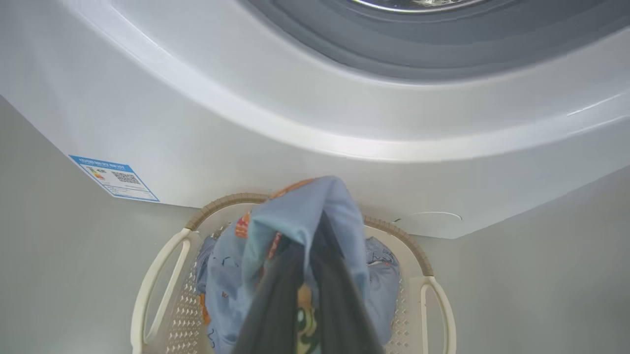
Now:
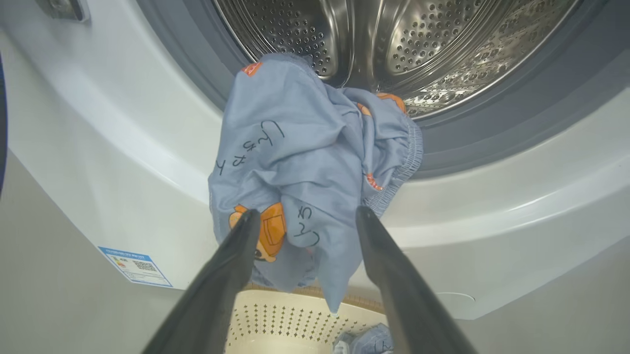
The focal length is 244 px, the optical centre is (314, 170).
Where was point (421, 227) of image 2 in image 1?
[434, 143]
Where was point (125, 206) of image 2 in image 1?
[91, 102]
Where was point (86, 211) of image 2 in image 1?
[45, 109]
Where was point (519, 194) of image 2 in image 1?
[549, 110]
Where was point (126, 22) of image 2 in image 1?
out of view
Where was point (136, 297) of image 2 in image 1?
[122, 211]
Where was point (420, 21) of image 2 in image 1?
out of view
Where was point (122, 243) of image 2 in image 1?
[96, 151]
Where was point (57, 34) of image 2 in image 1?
out of view
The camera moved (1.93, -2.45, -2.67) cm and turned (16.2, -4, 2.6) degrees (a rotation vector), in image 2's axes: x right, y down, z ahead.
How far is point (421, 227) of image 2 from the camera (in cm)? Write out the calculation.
Same point in image 1: (434, 143)
Lens distortion: small
Corrected for the turn = (434, 143) rotated by (-16.2, 4, -2.6) degrees = (457, 207)
Shift in x = 457 - 421 = 36 px
Pixels from centre = 457 - 314 = 143 px
Depth = (focal length × move right - pixels from centre × move ahead) / shift = (244 × 1.93 - 143 × (-2.67)) / 36 = (470.92 - (-381.81)) / 36 = 852.73 / 36 = 23.7 cm
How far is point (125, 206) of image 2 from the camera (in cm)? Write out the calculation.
Same point in image 1: (91, 102)
Lens distortion: too large to triangulate
Depth by eye ≈ 22.1 cm
